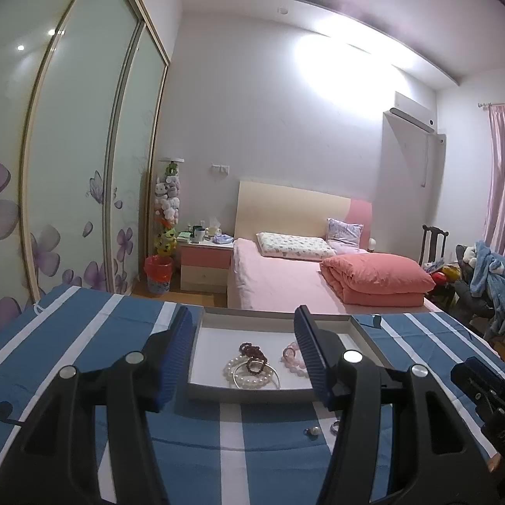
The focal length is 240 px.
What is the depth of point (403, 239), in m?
2.533
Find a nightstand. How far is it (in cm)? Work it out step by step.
Pixel: (206, 262)
Opposite edges: (203, 292), (206, 240)
Size in the image = √((206 - 203)² + (292 - 240)²) = 52 px
True size ≈ 46.9 cm
Distance = focal length · true size / size in the image = 240 · 46.9 / 52 = 216.5 cm
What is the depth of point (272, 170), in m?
2.228
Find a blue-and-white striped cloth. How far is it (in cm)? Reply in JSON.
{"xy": [217, 453], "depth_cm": 19.7}
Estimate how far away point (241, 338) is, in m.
0.427
